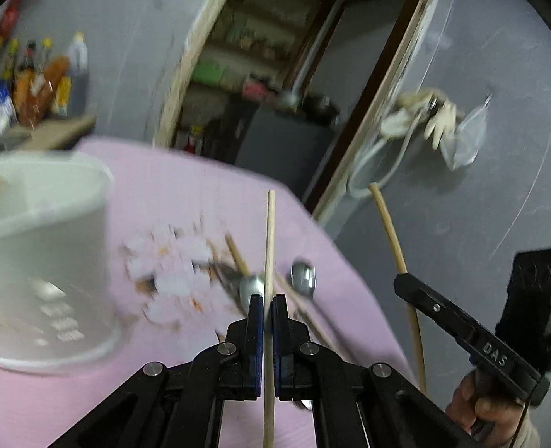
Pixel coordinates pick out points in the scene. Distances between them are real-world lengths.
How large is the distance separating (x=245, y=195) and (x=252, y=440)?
14.59 inches

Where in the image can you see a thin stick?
(269, 250)

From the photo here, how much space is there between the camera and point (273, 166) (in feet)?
4.009

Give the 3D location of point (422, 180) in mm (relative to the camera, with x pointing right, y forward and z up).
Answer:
(530, 730, 166)

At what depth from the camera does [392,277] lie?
78.2 cm

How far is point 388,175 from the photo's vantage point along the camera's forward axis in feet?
2.714

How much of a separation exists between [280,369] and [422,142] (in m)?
0.938

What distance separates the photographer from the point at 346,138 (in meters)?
0.931

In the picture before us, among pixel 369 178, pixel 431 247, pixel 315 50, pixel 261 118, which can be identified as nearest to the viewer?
pixel 431 247

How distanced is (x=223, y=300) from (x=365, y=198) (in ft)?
2.932

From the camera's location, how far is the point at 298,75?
1.672m

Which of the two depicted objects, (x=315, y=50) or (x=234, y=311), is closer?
(x=234, y=311)

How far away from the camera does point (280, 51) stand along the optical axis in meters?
1.631

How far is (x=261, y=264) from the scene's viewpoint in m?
0.286

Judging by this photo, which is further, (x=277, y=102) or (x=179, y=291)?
(x=277, y=102)

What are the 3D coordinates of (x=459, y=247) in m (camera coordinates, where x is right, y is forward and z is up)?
(0.575, 0.575, -0.059)

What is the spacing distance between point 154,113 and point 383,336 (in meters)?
0.754

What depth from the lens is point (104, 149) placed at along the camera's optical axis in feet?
1.126
